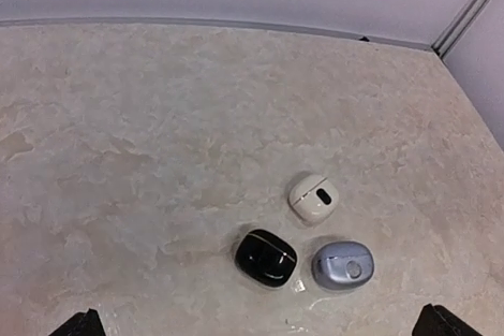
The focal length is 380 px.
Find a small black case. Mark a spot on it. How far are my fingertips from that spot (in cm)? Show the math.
Where the fingertips would meet: pixel (258, 335), depth ≈ 9.4 cm
Small black case: pixel (264, 257), depth ≈ 32.1 cm
Forward = object depth − fingertip depth = 32.1 − 9.4 = 22.7 cm
Right of the fingertips ≈ 0.7 cm
Down from the fingertips ≈ 4.4 cm
Distance = √(forward² + right² + down²) = √(22.7² + 0.7² + 4.4²) = 23.1 cm
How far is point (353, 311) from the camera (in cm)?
34.0
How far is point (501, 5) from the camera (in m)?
0.649
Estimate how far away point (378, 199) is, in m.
0.437
